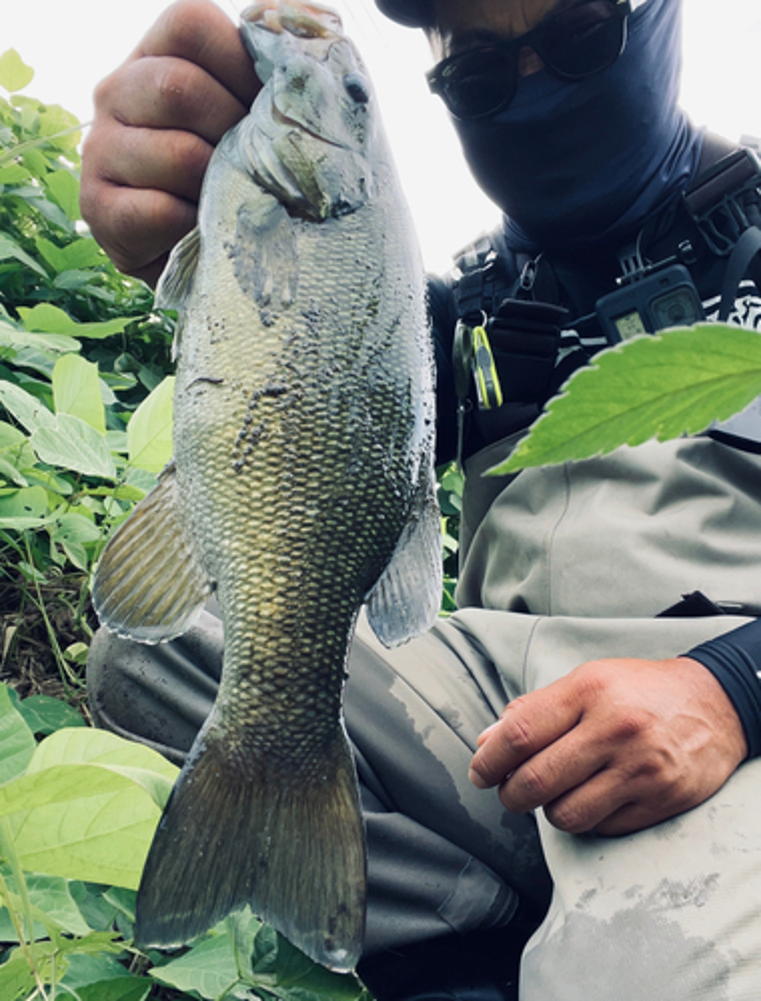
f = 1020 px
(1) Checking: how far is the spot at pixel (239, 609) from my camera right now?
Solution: 34.2 centimetres
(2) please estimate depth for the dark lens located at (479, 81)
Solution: 63.0 centimetres
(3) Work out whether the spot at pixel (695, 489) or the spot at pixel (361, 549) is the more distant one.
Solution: the spot at pixel (695, 489)
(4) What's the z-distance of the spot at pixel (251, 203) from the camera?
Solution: 37.2 centimetres
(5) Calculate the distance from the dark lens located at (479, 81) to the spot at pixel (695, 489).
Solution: 29.3 centimetres
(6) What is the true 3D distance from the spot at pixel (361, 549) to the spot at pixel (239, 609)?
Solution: 4.6 centimetres
